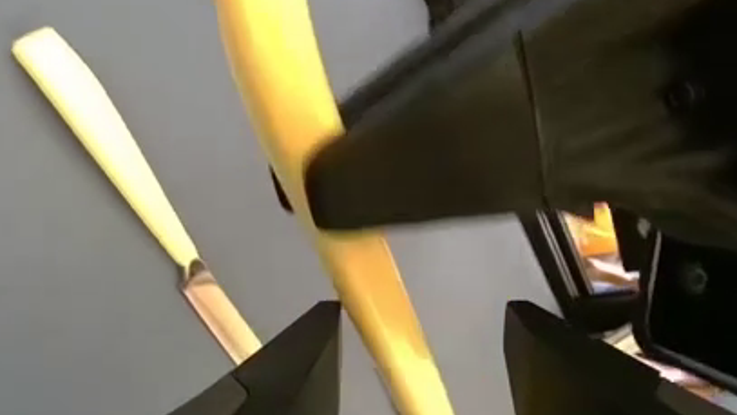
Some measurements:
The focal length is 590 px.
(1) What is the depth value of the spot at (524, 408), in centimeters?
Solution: roughly 9.5 cm
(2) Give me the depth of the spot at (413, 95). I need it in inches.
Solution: roughly 3.4 in
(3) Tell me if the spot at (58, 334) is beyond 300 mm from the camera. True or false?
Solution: false
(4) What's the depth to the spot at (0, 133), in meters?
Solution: roughly 0.218 m
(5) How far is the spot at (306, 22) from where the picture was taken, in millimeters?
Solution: roughly 83 mm
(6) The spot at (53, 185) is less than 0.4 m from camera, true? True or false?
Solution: true
